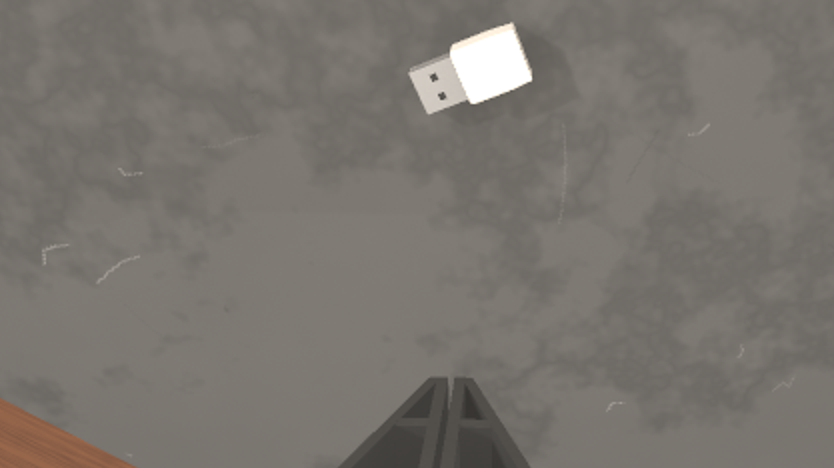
- Along the line the hand is pointing, how far ahead of the fingertips does point <19, 33> lie in cm?
- 9.9 cm.
- Operator check: point <191, 29> left or right of TCP?
- Left.
- Would you say the USB stick at <473, 71> is less than 15 cm from the gripper's fingertips?
- Yep.
- What left-right and up-down translation of the end effector aligns it with point <19, 33>, leaving depth alone in cm?
- 11.6 cm to the left, 3.8 cm up.
- How much approach distance remains between the fingertips and point <191, 29> in cm?
- 10.0 cm.
